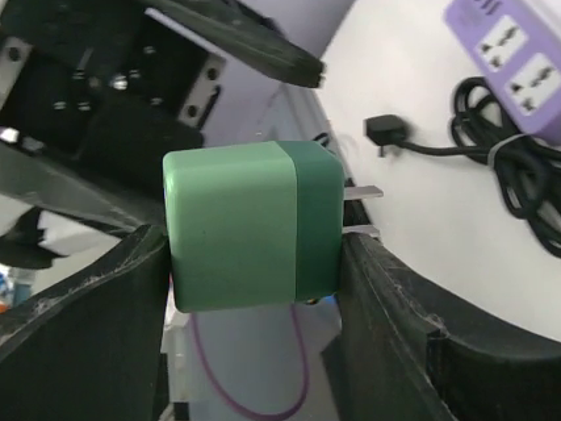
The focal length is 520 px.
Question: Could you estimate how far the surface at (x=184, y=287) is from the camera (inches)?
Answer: 5.1 inches

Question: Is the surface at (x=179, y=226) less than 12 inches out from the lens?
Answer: yes

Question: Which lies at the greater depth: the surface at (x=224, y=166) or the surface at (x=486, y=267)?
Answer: the surface at (x=486, y=267)

